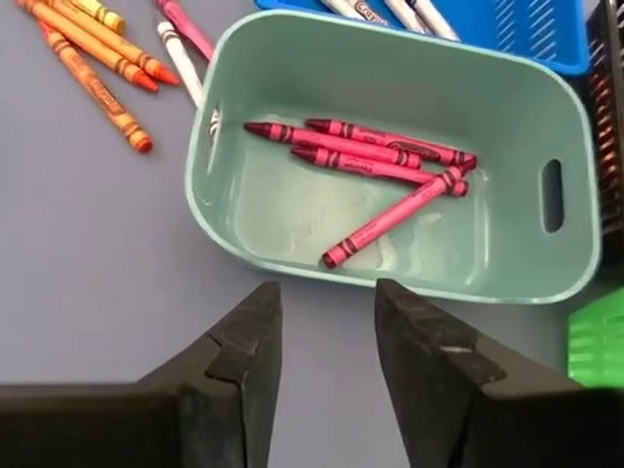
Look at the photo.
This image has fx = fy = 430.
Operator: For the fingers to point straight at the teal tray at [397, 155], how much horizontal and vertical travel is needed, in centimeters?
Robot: 4.3 cm to the right / 1.7 cm up
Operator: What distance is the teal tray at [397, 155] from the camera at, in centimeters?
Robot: approximately 21.8 cm
